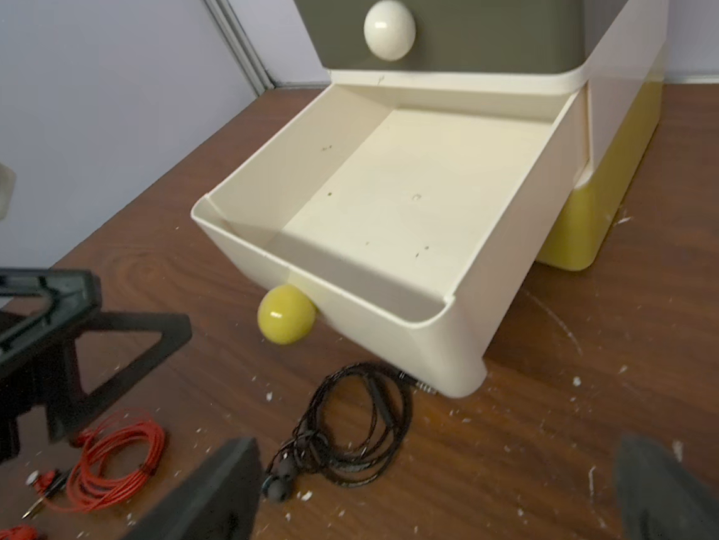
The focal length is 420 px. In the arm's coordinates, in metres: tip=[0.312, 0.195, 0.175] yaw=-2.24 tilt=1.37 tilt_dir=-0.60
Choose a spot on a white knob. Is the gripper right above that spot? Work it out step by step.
White knob: pixel (389, 28)
Going straight down, the gripper lands: below the image
Offset right in the image ≈ -0.008 m
Offset up in the image ≈ 0.199 m
Image right, in the arm's axes = (cos(yaw), sin(yaw)) = (cos(-2.24), sin(-2.24)) = (-0.620, -0.784)
Image up, in the arm's axes = (-sin(yaw), cos(yaw)) = (0.784, -0.620)
Move = offset right × image right + offset up × image up = -0.008 × (-0.620, -0.784) + 0.199 × (0.784, -0.620) = (0.161, -0.117) m
New position = tip + move = (0.312, 0.195) + (0.161, -0.117) = (0.473, 0.078) m
Distance to move = √(0.161² + (-0.117)²) = 0.199 m
Lined up (within 0.02 m)? 0.199 ≥ 0.02, so no
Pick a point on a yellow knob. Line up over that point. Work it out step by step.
Yellow knob: pixel (285, 311)
Going straight down, the gripper lands: below the image
Offset right in the image ≈ -0.090 m
Offset up in the image ≈ 0.101 m
Image right, in the arm's axes = (cos(yaw), sin(yaw)) = (cos(-2.24), sin(-2.24)) = (-0.620, -0.784)
Image up, in the arm's axes = (-sin(yaw), cos(yaw)) = (0.784, -0.620)
Move = offset right × image right + offset up × image up = -0.090 × (-0.620, -0.784) + 0.101 × (0.784, -0.620) = (0.135, 0.008) m
New position = tip + move = (0.312, 0.195) + (0.135, 0.008) = (0.447, 0.203) m
Distance to move = √(0.135² + 0.008²) = 0.135 m
Lined up before the move (within 0.02 m)? 0.135 ≥ 0.02, so no
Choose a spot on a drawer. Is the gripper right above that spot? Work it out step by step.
Drawer: pixel (394, 206)
Going straight down, the gripper lands: below the image
Offset right in the image ≈ -0.043 m
Offset up in the image ≈ 0.197 m
Image right, in the arm's axes = (cos(yaw), sin(yaw)) = (cos(-2.24), sin(-2.24)) = (-0.620, -0.784)
Image up, in the arm's axes = (-sin(yaw), cos(yaw)) = (0.784, -0.620)
Move = offset right × image right + offset up × image up = -0.043 × (-0.620, -0.784) + 0.197 × (0.784, -0.620) = (0.181, -0.088) m
New position = tip + move = (0.312, 0.195) + (0.181, -0.088) = (0.493, 0.107) m
Distance to move = √(0.181² + (-0.088)²) = 0.201 m
Lined up (within 0.02 m)? 0.201 ≥ 0.02, so no
